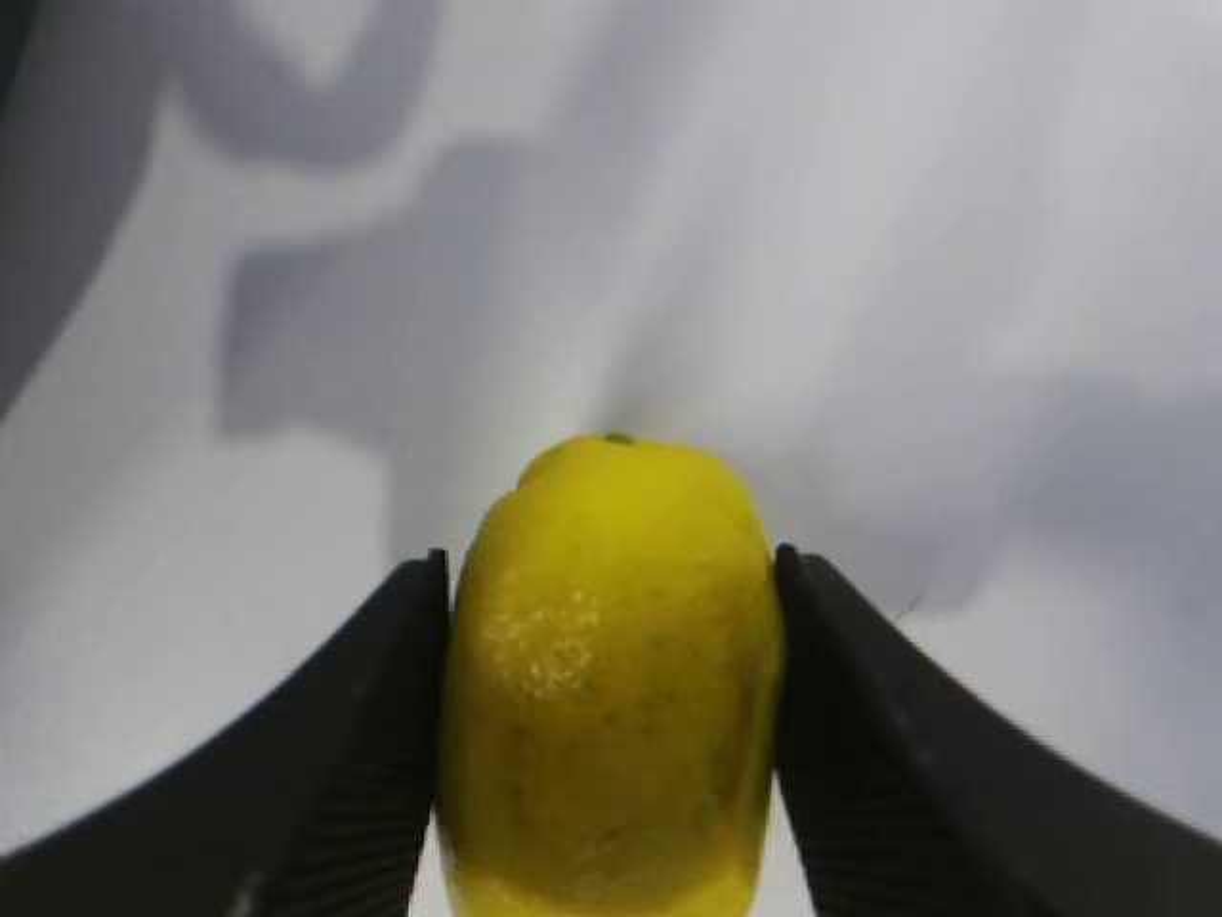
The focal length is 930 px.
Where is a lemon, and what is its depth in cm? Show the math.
Position in the image: (613, 669)
Endpoints: (447, 672), (777, 682)
Size in the image = sqrt((777 - 447)^2 + (682 - 672)^2) = 330 px
Real size ≈ 3.7 cm
Distance = focal length * real size / size in the image = 930 * 3.7 / 330 = 10.4 cm
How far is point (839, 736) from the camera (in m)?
0.091
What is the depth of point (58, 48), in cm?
15.5
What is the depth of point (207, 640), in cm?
15.4
